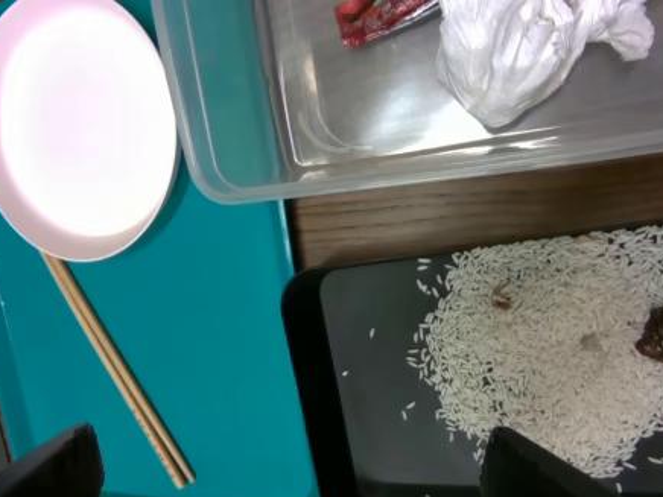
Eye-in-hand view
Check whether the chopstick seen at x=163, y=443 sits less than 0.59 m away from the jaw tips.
Yes
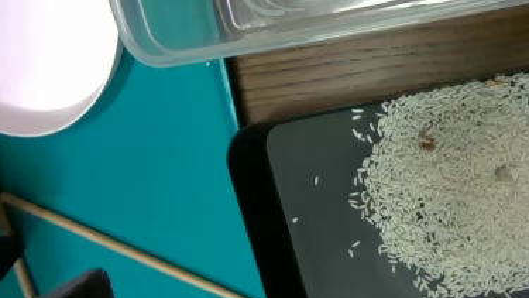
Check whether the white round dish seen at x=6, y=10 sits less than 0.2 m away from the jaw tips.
No
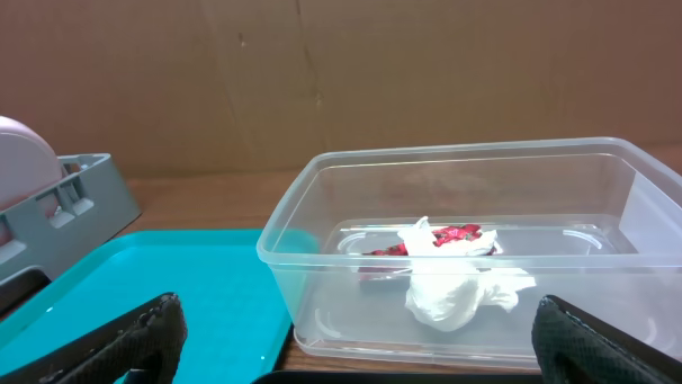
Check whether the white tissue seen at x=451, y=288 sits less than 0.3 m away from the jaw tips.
Yes
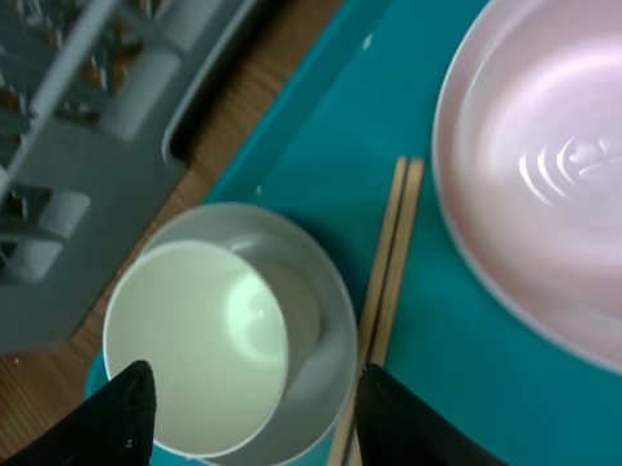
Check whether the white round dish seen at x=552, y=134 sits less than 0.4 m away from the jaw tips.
Yes
